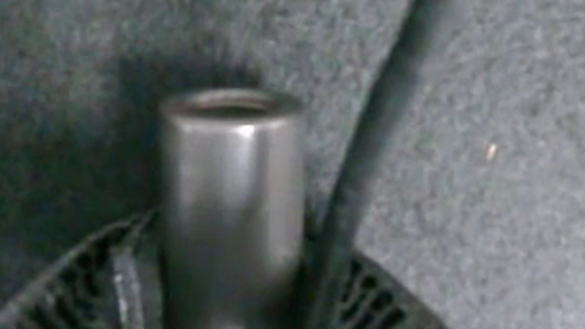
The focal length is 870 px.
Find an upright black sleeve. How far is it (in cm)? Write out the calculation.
Pixel: (229, 212)
Endpoints: (162, 238), (303, 238)
Size in the image = 303 − 162 = 141 px
Actual size ≈ 1.8 cm
Depth = focal length × actual size ÷ size in the image = 870 × 1.8 ÷ 141 = 11.1 cm
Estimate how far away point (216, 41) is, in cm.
12.1
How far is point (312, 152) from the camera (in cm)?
12.3
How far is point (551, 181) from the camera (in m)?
0.123
